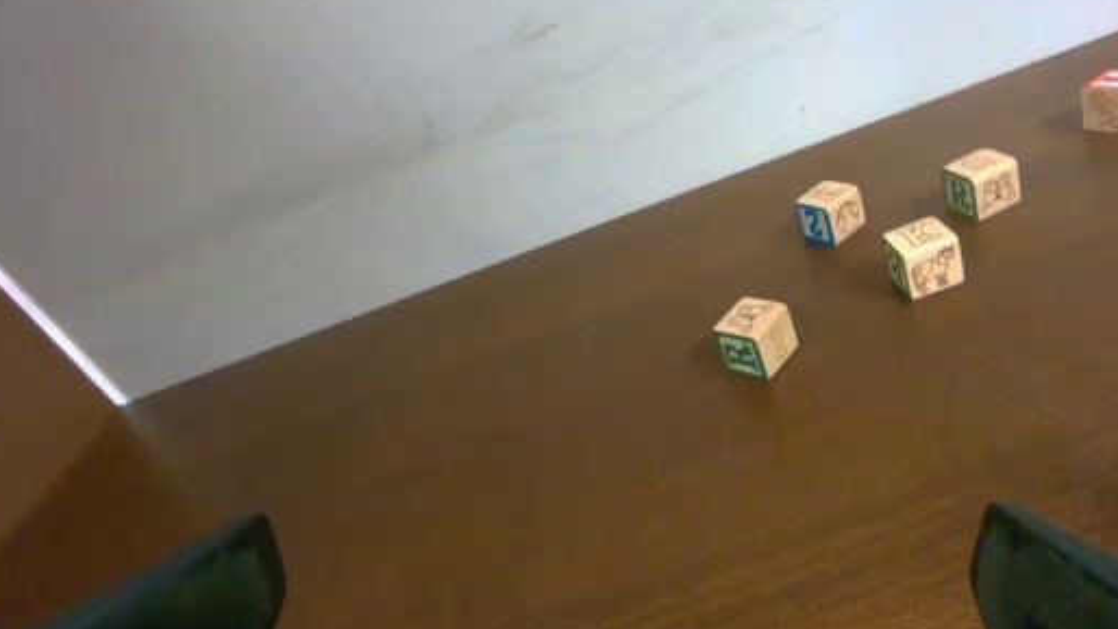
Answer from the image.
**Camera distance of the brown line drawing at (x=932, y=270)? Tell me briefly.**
It's roughly 0.381 metres from the lens.

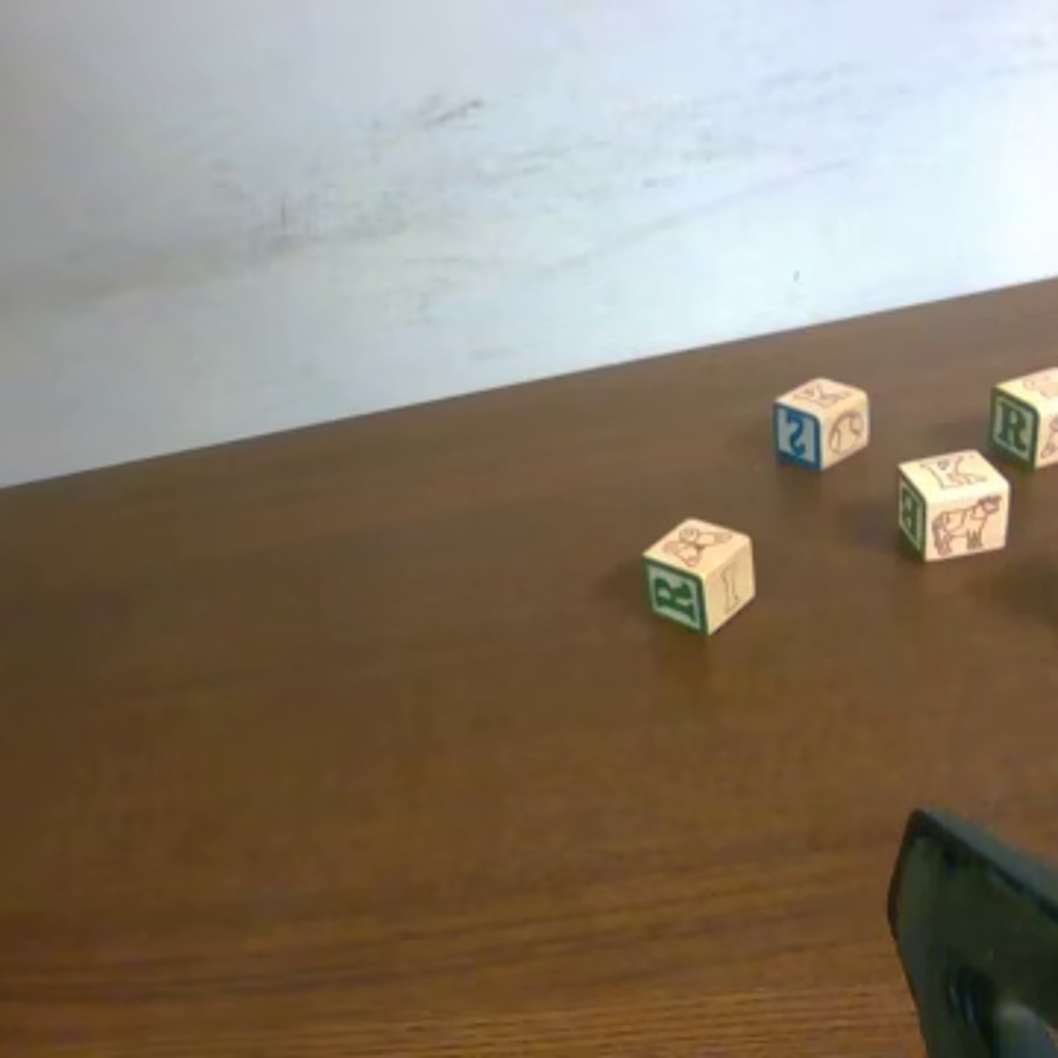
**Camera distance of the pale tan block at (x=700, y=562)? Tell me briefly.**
It's roughly 0.360 metres from the lens.

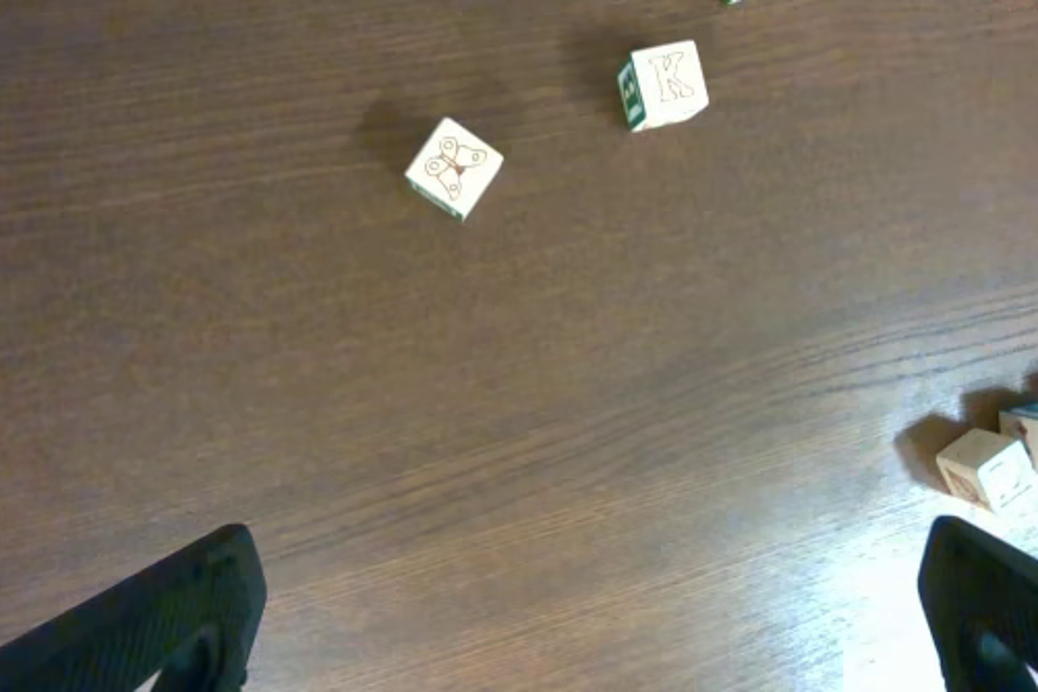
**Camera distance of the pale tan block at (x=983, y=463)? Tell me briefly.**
It's roughly 0.345 metres from the lens.

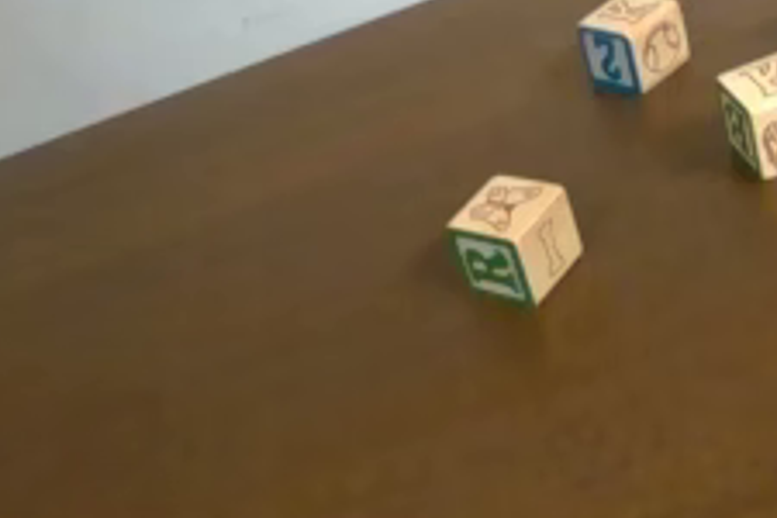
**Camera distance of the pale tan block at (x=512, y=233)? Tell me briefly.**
It's roughly 0.366 metres from the lens.

